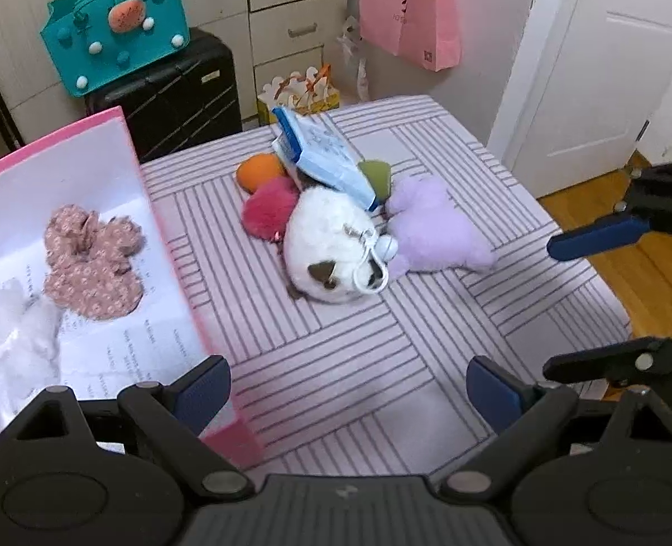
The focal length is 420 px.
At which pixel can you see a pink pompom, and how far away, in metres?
(269, 206), 0.341 metres

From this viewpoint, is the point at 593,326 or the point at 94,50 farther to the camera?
the point at 94,50

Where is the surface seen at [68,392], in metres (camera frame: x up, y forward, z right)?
(-0.029, 0.082, -0.064)

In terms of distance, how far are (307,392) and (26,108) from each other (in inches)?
40.16

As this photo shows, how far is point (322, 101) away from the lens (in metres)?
1.233

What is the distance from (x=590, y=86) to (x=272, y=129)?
3.209 feet

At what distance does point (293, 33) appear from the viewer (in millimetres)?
1119

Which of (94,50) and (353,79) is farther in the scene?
(353,79)

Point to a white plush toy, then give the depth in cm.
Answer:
[325,249], 29.0 cm

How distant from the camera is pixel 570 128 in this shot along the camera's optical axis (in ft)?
3.408

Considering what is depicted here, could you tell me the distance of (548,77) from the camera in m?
0.826

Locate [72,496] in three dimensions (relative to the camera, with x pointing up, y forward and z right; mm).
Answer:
(-33, 45, -39)

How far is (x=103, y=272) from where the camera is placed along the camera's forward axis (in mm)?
295

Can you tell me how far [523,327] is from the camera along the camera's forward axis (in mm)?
325

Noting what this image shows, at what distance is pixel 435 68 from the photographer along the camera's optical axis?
2.827ft

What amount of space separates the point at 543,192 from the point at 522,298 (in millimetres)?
1127

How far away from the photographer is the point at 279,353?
1.002 feet

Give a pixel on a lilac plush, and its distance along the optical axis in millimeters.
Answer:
(432,230), 334 millimeters

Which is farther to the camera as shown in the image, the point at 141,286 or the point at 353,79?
the point at 353,79

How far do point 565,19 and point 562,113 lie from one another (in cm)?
32.8

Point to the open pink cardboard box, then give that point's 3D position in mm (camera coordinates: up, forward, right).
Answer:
(137, 226), at (38, 318, -166)

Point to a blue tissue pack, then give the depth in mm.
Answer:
(325,156), 323 mm

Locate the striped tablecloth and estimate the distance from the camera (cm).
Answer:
(367,361), 30.5 cm
